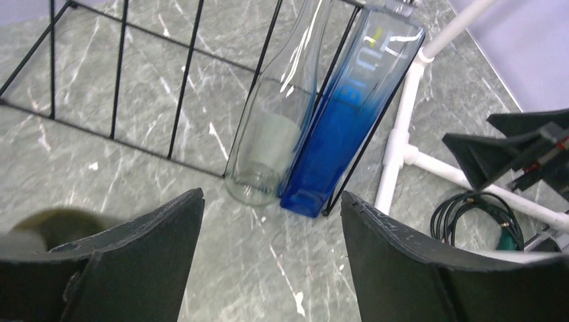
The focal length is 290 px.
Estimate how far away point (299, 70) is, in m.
0.331
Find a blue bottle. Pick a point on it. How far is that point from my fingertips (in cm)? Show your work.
Where the fingertips would meet: at (271, 196), depth ≈ 14.9 cm
Blue bottle: at (388, 37), depth ≈ 28.2 cm
Ahead = object depth - fingertip depth = 28.2 - 14.9 = 13.3 cm
Right of the fingertips ≈ 10.9 cm
Down from the fingertips ≈ -14.1 cm
Distance = √(ahead² + right² + down²) = √(13.3² + 10.9² + (-14.1)²) = 22.2 cm
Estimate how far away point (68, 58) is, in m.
0.452
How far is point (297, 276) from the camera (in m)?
0.433
